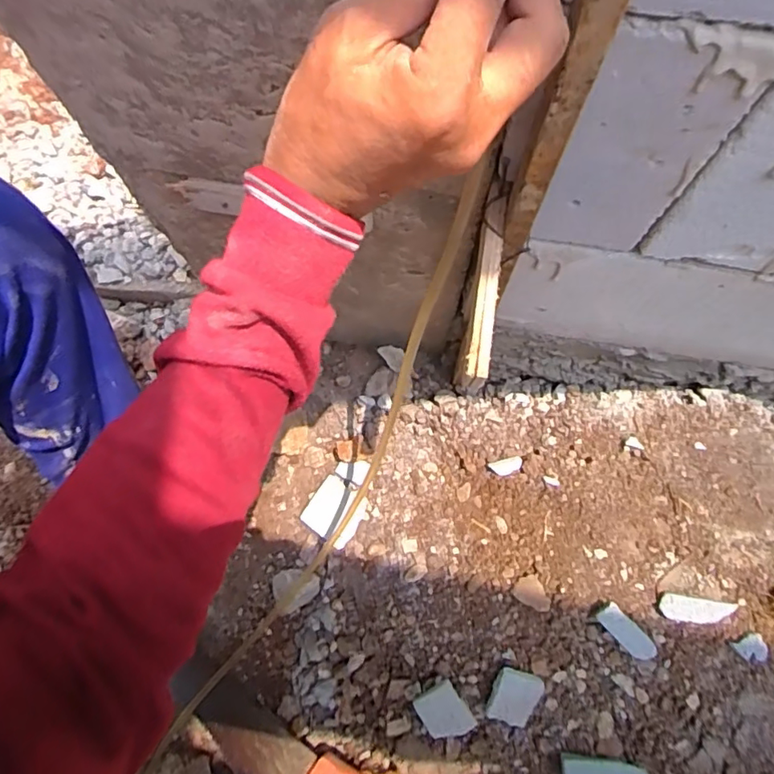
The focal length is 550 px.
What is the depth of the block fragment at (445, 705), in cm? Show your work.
Endpoints: (432, 687), (462, 736)
True size ≈ 6.5 cm
Apparent size = √((462 - 432)² + (736 - 687)²) = 57 px
Distance from the camera = focal length · true size / apparent size = 550 · 6.5 / 57 = 62.7 cm
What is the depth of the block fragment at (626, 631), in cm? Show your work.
Endpoints: (602, 608), (652, 659)
True size ≈ 7.7 cm
Apparent size = √((652 - 602)² + (659 - 608)²) = 71 px
Distance from the camera = focal length · true size / apparent size = 550 · 7.7 / 71 = 59.6 cm
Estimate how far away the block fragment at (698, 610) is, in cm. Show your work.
Endpoints: (658, 602), (732, 614)
True size ≈ 8.0 cm
Apparent size = √((732 - 658)² + (614 - 602)²) = 75 px
Distance from the camera = focal length · true size / apparent size = 550 · 8.0 / 75 = 58.7 cm
